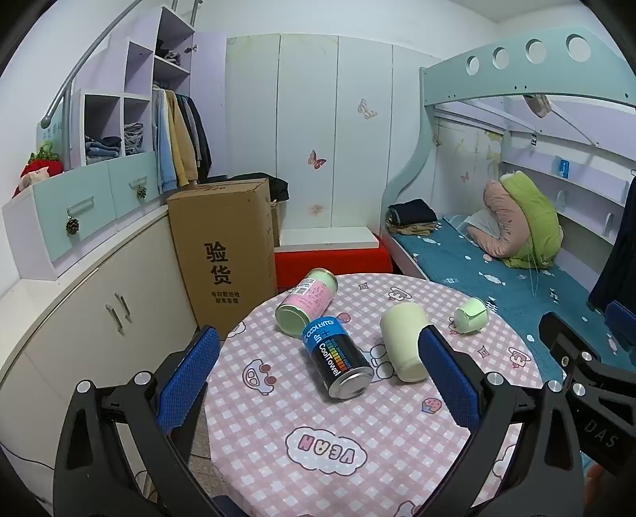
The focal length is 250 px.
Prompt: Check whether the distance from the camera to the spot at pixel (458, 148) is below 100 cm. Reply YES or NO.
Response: NO

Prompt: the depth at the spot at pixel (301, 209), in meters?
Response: 1.748 m

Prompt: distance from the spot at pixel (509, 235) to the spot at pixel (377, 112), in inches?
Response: 47.2 in

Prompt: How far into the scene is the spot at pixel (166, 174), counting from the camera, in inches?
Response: 38.8 in

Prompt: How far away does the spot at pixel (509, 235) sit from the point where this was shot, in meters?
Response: 1.158 m

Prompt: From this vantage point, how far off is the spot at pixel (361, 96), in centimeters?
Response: 141.0 cm

